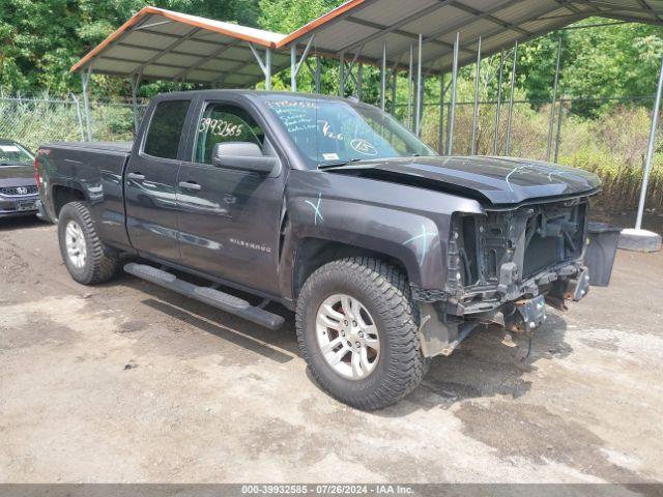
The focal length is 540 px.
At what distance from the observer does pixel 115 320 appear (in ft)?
16.6

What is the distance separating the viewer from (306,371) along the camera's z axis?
407 cm

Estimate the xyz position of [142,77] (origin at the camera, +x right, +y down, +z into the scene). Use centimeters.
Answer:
(-520, -471, 1492)

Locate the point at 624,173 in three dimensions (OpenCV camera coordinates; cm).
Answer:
(630, -162, 1170)

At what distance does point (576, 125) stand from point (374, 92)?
24.9ft

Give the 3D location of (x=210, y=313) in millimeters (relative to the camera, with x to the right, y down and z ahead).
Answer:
(-1173, 629, 5277)

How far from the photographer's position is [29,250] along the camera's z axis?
7750 millimetres

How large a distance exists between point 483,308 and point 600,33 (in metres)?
31.3

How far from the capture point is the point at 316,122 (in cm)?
416

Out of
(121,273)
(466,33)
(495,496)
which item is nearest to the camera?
(495,496)

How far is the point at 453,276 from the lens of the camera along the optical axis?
3.00 meters

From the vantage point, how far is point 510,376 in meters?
4.04

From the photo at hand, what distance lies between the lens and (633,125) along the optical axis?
50.5ft

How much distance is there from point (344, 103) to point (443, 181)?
6.20 ft

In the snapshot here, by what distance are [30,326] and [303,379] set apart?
269cm

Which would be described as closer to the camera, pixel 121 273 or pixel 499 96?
pixel 121 273

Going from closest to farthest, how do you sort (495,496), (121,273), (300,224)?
(495,496), (300,224), (121,273)

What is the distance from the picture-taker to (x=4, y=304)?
5465 millimetres

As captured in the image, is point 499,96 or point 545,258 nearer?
point 545,258

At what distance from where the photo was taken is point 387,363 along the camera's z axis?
3.24m

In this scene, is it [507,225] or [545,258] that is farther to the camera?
[545,258]

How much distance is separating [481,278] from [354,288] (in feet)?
2.46

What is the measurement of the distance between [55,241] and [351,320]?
6.50 meters
